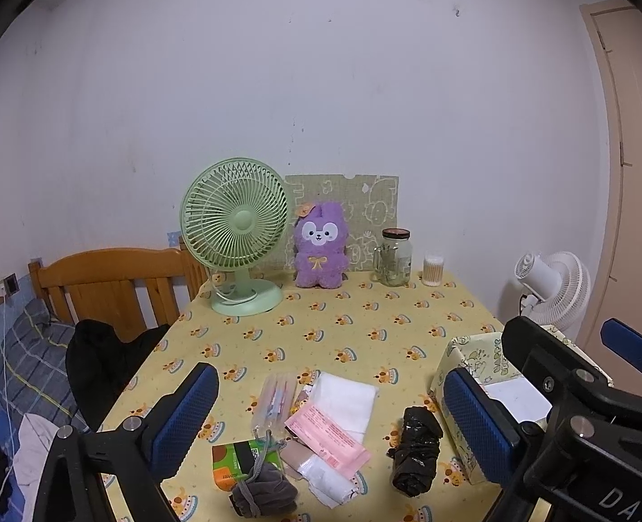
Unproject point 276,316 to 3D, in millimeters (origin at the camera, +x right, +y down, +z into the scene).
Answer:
(-93, 115, 569)

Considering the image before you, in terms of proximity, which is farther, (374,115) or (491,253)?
(491,253)

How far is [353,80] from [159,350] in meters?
0.797

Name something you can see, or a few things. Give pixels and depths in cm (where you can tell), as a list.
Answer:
- yellow tablecloth [327, 332]: 50.3 cm
- clear pen pouch [274, 399]
- grey drawstring pouch [262, 488]: 17.8 cm
- green desk fan [236, 237]: 48.6 cm
- glass jar [394, 257]
- black plastic-bag roll [416, 449]: 22.3 cm

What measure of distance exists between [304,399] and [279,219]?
13.65 inches

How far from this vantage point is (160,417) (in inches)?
2.67

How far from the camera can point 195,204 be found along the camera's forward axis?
0.444m

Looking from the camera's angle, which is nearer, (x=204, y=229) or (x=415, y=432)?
(x=415, y=432)

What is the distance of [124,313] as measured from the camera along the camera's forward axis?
79.8 cm

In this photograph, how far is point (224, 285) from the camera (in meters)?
0.648

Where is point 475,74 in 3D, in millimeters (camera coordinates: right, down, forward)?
(473, -605, 625)

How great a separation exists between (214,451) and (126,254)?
2.482 feet

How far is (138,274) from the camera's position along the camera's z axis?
2.489ft

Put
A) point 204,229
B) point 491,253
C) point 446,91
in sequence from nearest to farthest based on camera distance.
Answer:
point 204,229, point 446,91, point 491,253

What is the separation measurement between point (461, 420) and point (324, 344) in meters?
0.399

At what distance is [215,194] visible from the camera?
0.456 metres

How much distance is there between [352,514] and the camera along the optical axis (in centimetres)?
17.9

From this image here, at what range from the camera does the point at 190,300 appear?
78.9 centimetres
